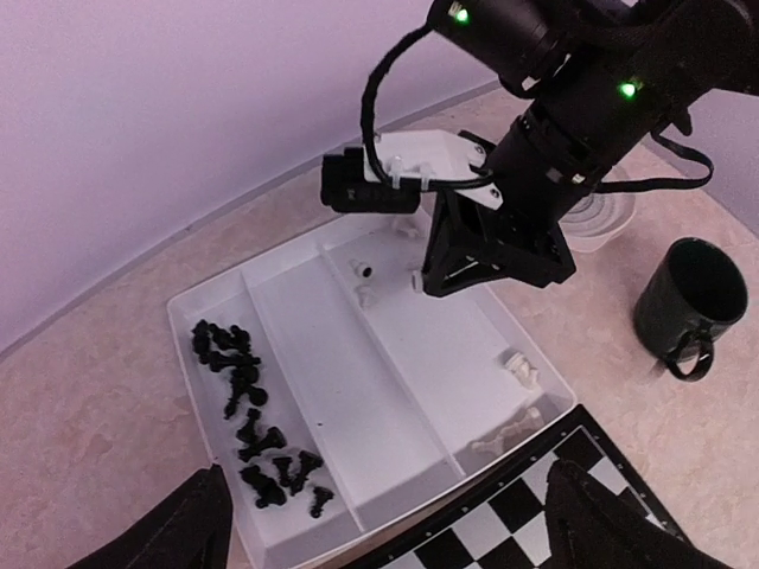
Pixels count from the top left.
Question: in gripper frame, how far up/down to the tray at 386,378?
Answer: 13.5 cm down

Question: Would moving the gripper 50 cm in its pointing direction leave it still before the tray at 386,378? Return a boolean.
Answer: false

